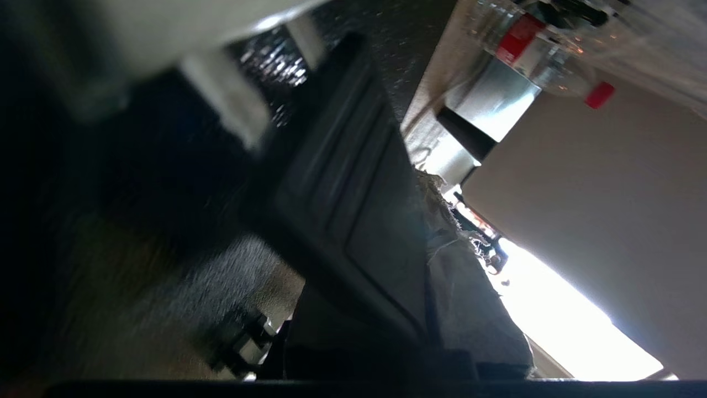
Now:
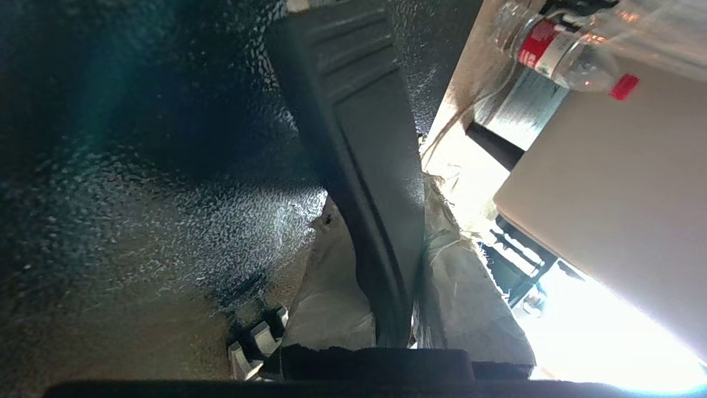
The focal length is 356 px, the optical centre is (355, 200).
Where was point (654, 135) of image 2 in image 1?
[620, 141]
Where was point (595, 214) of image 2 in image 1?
[557, 213]
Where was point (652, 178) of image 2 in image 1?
[613, 182]
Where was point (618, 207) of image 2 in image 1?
[579, 207]
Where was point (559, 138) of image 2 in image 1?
[529, 135]
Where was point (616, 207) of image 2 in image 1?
[578, 207]
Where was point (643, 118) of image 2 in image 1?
[611, 123]
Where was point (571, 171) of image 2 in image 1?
[538, 170]
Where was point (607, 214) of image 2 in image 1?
[569, 213]
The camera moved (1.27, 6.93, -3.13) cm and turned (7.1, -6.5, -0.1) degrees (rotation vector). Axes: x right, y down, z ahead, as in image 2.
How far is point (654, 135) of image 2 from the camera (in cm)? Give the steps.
In image 1: (620, 141)
Lens distortion: small
With the camera's turn undone = (620, 141) rotated by (-7.1, 6.5, 0.1) degrees = (685, 183)
Shift in y = 183 - 135 = 48 px
Pixels from centre = 183 - 200 = -17 px
Depth = (focal length × move down - pixels from centre × move ahead) / shift = (356 × 6.93 - (-17) × (-3.13)) / 48 = (2467.08 - 53.21) / 48 = 2413.87 / 48 = 50.3 cm
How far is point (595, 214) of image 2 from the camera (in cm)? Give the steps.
In image 1: (557, 213)
Lens distortion: small
With the camera's turn undone = (557, 213) rotated by (-7.1, 6.5, 0.1) degrees = (617, 261)
Shift in y = 261 - 214 = 47 px
Pixels from centre = 261 - 200 = 61 px
Depth = (focal length × move down - pixels from centre × move ahead) / shift = (356 × 6.93 - 61 × (-3.13)) / 47 = (2467.08 - (-190.93)) / 47 = 2658.01 / 47 = 56.6 cm
